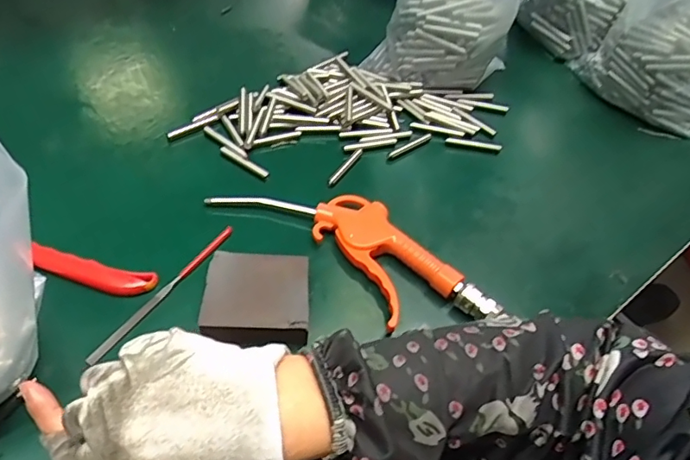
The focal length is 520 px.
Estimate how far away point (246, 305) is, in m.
0.39
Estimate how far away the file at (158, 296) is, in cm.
41.7
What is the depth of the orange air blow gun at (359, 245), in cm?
44.3
